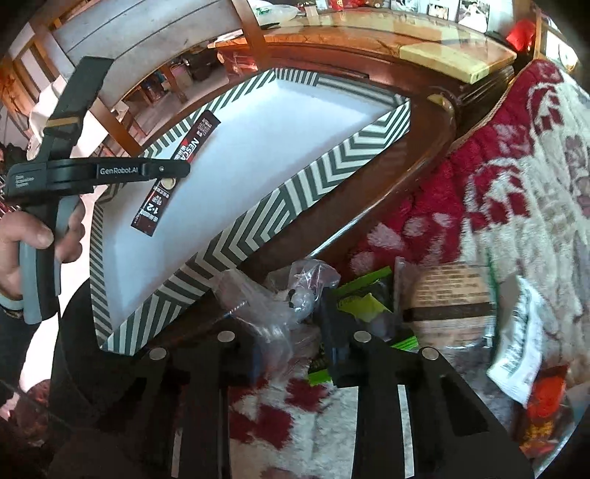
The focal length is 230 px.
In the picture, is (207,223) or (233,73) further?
(233,73)

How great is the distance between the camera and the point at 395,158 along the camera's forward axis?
17.4 centimetres

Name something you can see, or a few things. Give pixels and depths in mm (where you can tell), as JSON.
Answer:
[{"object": "blanket", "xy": [516, 206]}, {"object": "snack packets", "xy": [442, 302], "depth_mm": 95}, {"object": "clear bag", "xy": [272, 313]}]

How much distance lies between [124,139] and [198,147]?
9.10 inches

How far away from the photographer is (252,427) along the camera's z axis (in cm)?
11.4

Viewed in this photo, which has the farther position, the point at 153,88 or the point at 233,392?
the point at 153,88

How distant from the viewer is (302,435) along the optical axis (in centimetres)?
10.4

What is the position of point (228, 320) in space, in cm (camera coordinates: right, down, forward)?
(-4.4, 5.4, 14.8)

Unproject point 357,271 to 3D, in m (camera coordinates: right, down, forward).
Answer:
(0.045, 0.021, 0.153)

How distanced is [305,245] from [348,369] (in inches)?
3.90

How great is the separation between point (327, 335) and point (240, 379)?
37mm

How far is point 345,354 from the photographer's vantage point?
0.074 m

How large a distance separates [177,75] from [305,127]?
230.7cm

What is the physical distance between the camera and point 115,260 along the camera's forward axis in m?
0.195

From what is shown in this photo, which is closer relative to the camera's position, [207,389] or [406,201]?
[207,389]

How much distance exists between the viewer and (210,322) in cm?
14.8

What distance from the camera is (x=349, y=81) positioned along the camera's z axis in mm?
189

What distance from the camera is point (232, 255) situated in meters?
0.143
